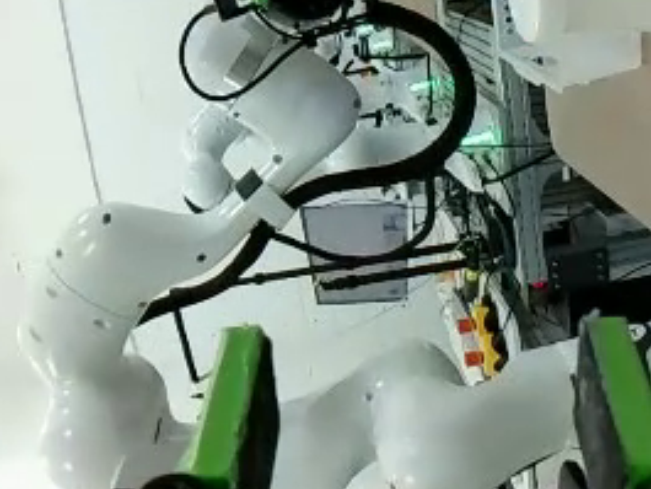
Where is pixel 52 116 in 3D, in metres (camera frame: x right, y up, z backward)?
(-1.397, 0.624, -4.376)

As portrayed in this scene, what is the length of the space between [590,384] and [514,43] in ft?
2.509

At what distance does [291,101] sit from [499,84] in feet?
3.918

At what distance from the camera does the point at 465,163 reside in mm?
2004

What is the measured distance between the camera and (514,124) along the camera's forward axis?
1878mm

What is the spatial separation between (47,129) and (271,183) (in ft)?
12.634

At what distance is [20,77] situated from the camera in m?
4.280

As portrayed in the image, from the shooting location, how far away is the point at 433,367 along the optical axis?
0.913 m

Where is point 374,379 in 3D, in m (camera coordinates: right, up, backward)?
(0.050, -0.140, -0.915)

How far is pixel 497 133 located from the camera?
1.905m

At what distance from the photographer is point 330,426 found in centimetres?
89.0

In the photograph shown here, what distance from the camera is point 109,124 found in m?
4.431

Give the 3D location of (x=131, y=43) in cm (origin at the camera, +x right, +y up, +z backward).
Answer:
(-98.0, 98.7, -430.5)

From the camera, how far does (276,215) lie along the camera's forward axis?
0.850 m

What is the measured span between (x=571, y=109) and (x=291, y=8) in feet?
1.267

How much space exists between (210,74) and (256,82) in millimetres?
43

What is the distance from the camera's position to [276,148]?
820mm

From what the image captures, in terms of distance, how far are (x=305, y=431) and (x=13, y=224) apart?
4007mm
